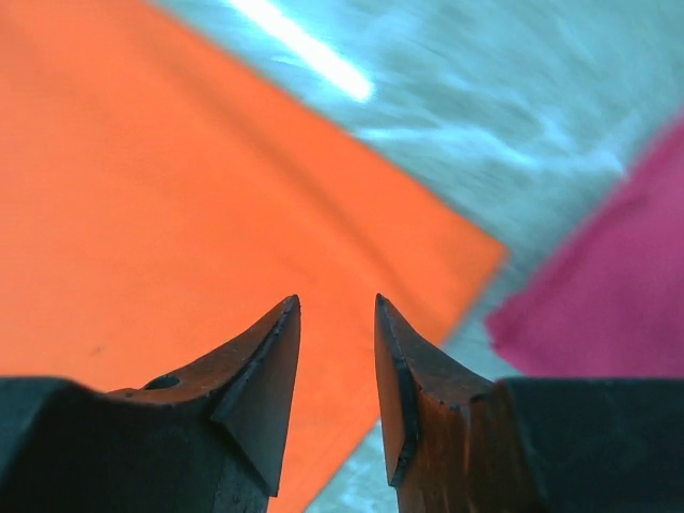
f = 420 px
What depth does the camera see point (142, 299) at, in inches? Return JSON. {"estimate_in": 11.3}
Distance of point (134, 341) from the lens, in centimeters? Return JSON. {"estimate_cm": 29.6}
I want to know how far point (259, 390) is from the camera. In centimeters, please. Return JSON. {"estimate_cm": 8.8}
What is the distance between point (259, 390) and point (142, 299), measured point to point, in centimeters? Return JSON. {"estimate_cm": 23.4}
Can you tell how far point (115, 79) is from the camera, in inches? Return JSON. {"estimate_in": 10.0}
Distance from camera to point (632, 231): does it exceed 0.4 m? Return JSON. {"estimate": false}
